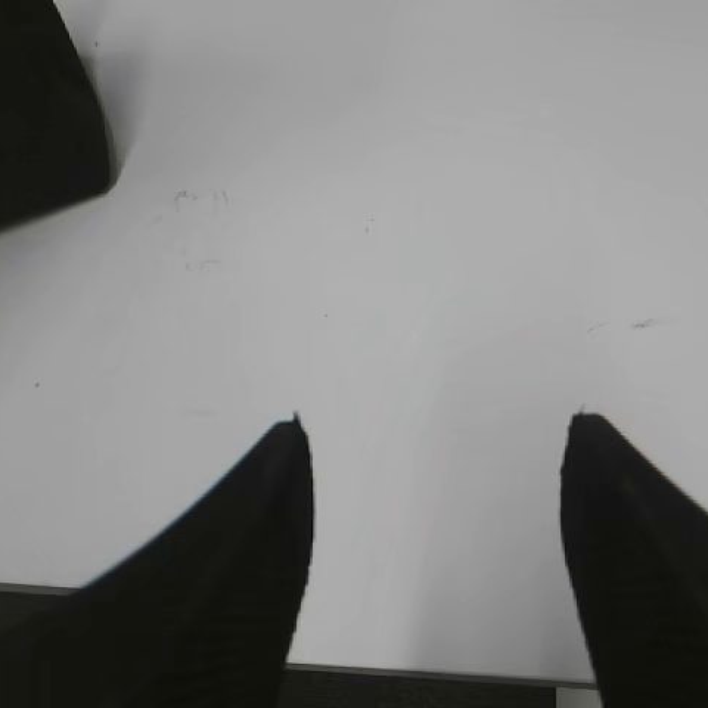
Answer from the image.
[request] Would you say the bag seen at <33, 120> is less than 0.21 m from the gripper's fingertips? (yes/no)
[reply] no
